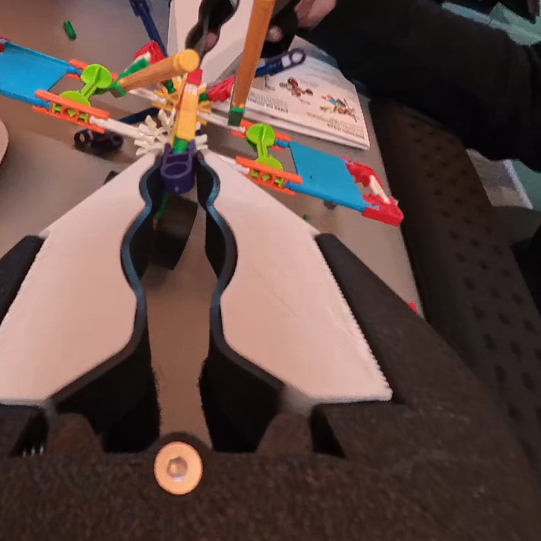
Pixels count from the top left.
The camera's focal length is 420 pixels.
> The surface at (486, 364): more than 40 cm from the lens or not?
no
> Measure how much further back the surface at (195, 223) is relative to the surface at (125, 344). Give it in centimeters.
21
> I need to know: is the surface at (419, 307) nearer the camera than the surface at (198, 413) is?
no
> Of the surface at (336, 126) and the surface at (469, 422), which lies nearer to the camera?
surface at (469, 422)
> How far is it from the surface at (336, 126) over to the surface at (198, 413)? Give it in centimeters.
28
